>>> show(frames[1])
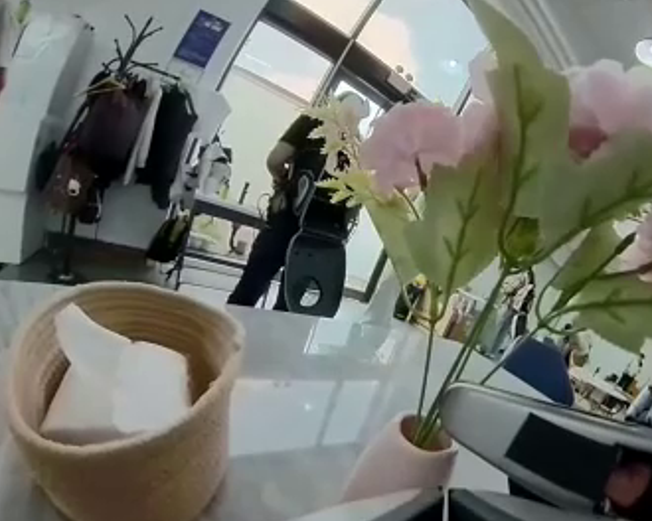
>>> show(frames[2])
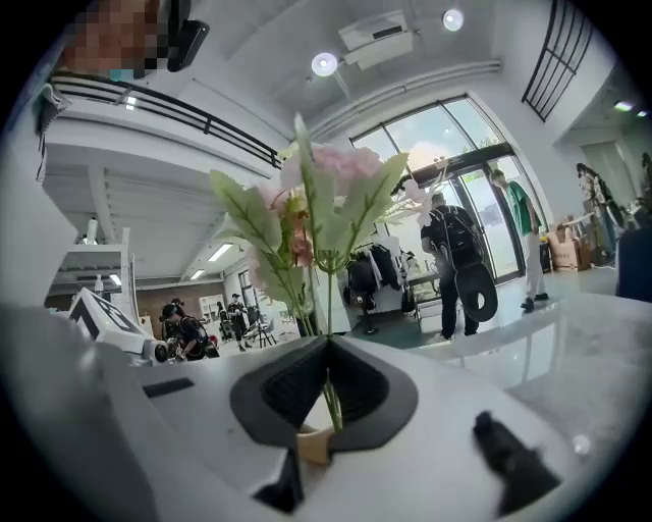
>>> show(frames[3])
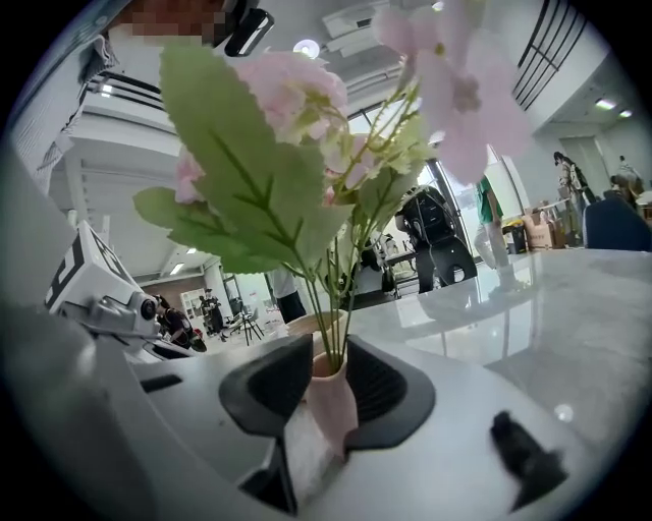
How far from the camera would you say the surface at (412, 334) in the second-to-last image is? 78.7 inches from the camera.
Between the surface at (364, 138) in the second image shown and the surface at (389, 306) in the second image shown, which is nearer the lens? Pretty sure it's the surface at (389, 306) in the second image shown.
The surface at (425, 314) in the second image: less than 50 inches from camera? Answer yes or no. no
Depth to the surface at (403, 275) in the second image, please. Estimated at 99.3 inches.
